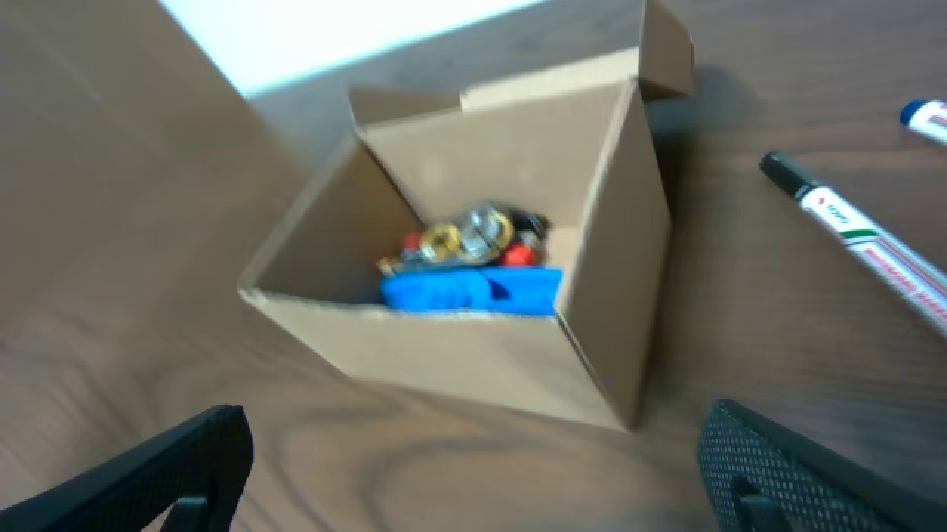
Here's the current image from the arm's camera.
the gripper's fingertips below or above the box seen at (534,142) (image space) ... Below.
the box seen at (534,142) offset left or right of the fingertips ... 3.6 centimetres to the right.
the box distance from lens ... 27.0 centimetres.
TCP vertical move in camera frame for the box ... Up.
